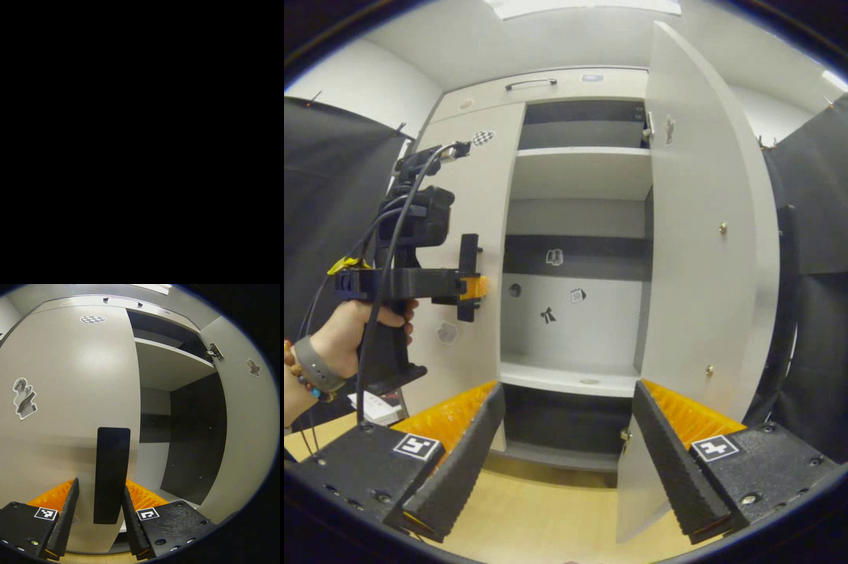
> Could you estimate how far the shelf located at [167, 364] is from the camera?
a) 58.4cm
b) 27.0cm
b) 27.0cm
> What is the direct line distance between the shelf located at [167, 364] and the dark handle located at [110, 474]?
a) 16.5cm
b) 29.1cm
b) 29.1cm
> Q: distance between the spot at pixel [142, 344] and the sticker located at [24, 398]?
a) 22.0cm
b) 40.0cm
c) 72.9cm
a) 22.0cm
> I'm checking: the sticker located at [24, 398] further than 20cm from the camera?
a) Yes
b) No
b) No
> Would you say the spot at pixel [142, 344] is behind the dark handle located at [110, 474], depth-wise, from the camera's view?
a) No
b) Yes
b) Yes
